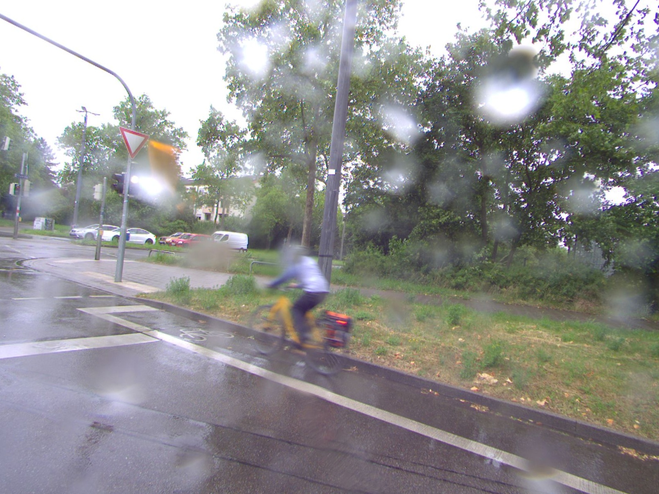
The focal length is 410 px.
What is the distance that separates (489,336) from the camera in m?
7.11

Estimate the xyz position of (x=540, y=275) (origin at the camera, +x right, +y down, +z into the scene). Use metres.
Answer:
(7.32, 0.95, 13.84)

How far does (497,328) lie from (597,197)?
32.2 ft

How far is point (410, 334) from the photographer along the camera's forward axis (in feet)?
23.1

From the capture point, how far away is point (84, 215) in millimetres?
62845

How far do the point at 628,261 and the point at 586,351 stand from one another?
27.2 feet

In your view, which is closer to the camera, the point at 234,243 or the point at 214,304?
the point at 214,304

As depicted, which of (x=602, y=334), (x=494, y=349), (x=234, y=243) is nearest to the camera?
(x=494, y=349)

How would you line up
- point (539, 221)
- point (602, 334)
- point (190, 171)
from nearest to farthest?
point (602, 334), point (539, 221), point (190, 171)

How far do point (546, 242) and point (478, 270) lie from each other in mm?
3574

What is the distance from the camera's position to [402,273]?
1805 cm

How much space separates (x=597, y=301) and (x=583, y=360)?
8.36 metres

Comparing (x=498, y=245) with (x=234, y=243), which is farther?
(x=234, y=243)

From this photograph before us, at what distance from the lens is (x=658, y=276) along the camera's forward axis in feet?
43.1

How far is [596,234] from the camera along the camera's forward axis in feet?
46.0

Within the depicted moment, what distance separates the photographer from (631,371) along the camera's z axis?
559 cm

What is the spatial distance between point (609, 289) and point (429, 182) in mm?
9024

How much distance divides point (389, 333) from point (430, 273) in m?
10.3

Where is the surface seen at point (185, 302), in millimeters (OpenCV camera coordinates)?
(-2978, 1116, 8511)

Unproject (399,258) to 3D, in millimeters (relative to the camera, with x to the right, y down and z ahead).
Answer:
(3381, 538, 19476)

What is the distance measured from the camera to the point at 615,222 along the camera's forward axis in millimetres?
13597

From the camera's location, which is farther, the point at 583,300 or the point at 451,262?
the point at 451,262

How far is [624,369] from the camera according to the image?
5693mm
